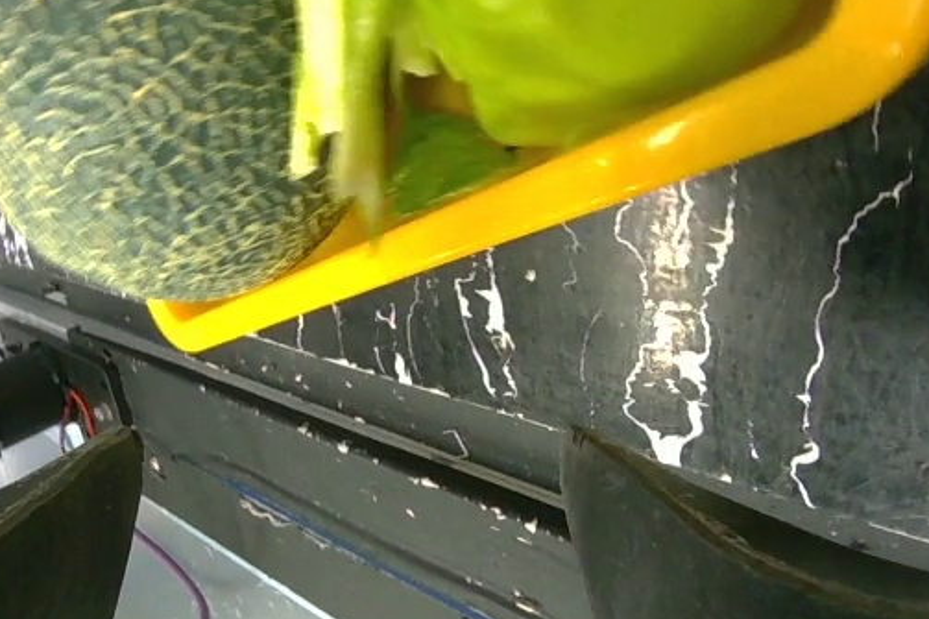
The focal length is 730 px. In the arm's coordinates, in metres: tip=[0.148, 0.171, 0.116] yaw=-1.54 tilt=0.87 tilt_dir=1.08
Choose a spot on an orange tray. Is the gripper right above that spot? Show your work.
Orange tray: pixel (874, 21)
Where the gripper would land: (602, 303)
Error right in the picture ≈ 0.062 m
Error up in the picture ≈ 0.080 m
Picture right, in the arm's axes = (cos(yaw), sin(yaw)) = (cos(-1.54), sin(-1.54)) = (0.031, -1.000)
Picture up, in the arm's axes = (-sin(yaw), cos(yaw)) = (1.000, 0.031)
Move = error right · picture right + error up · picture up = 0.062 · (0.031, -1.000) + 0.080 · (1.000, 0.031) = (0.082, -0.060) m
Target = tip + move = (0.148, 0.171) + (0.082, -0.060) = (0.230, 0.111) m
Length of the move = √(0.082² + (-0.060)²) = 0.102 m
Lined up (within 0.02 m)? 0.102 ≥ 0.02, so no
